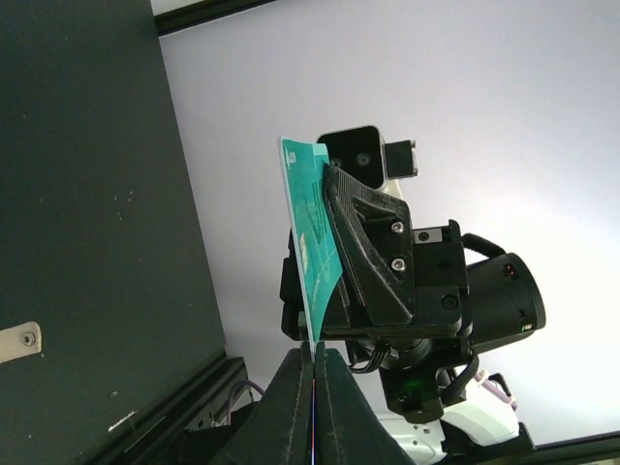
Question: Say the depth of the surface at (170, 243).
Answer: approximately 59.2 cm

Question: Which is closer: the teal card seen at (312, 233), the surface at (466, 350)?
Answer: the teal card seen at (312, 233)

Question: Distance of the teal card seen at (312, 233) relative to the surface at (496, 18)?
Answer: approximately 84.8 cm

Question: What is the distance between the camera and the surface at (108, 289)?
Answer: approximately 41.8 cm

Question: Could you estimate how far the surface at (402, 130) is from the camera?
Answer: approximately 76.6 cm

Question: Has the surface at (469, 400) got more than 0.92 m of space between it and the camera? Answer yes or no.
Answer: no

